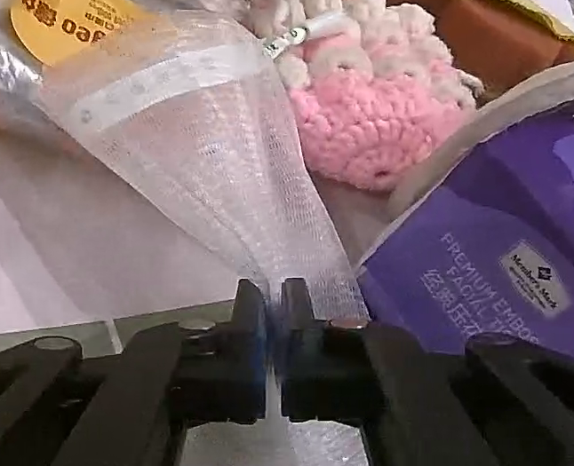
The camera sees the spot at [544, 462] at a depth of 7.2 cm.
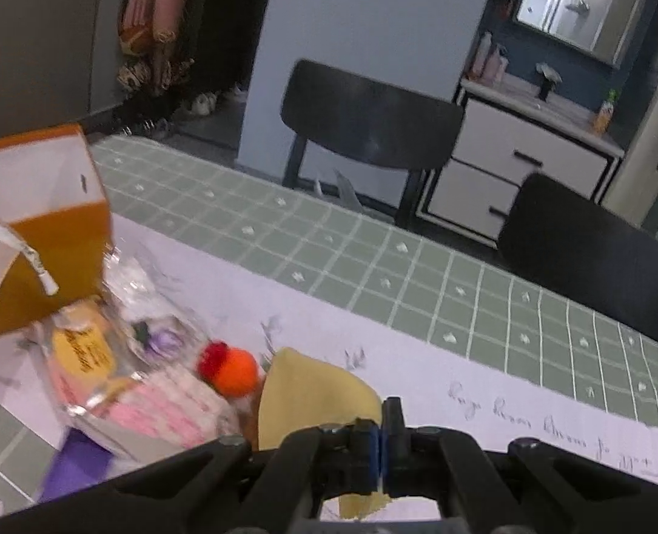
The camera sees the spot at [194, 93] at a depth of 290.0 cm.
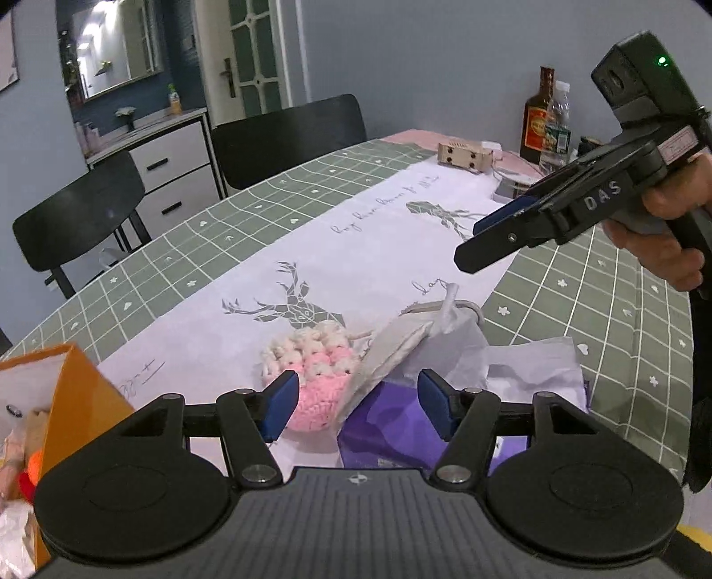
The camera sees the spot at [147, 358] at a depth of 31.1 cm.
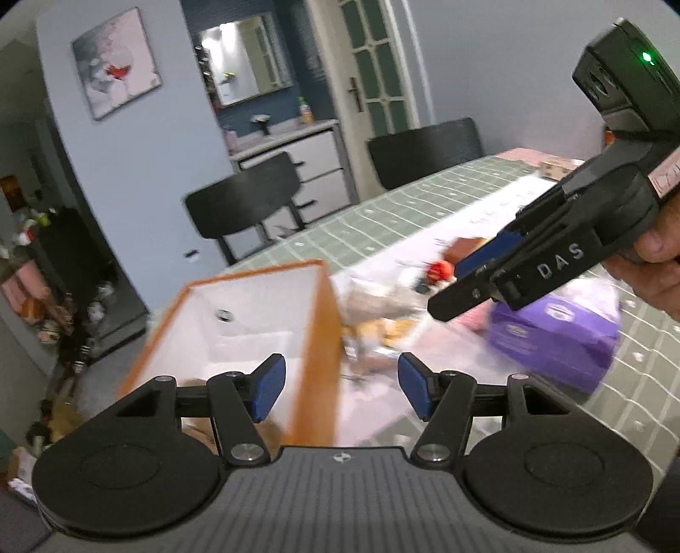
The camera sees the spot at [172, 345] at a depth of 36.3 cm.
